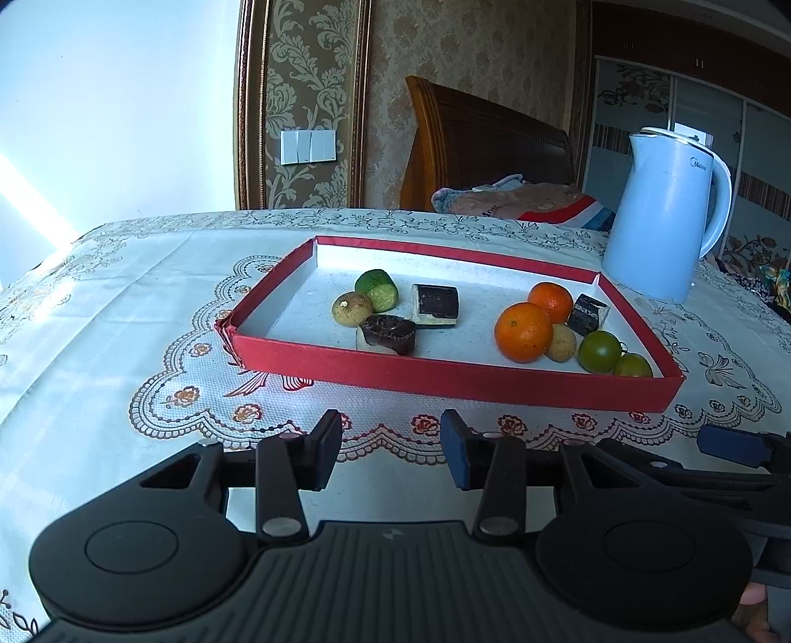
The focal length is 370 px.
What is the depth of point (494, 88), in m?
1.465
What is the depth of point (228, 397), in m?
0.215
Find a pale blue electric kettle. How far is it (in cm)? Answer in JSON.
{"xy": [664, 217], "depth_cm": 37.6}
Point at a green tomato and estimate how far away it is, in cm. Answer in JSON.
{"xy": [600, 350], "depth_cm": 24.5}
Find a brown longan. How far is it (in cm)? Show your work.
Pixel: (561, 342)
Endpoints: (558, 362), (567, 326)
Apparent size = sqrt((567 - 558)^2 + (362 - 326)^2) = 37 px
True size ≈ 2.7 cm
Depth = focal length * true size / apparent size = 370 * 2.7 / 37 = 27.0 cm
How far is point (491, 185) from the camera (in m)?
1.449
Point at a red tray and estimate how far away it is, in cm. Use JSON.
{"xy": [445, 378], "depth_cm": 21.6}
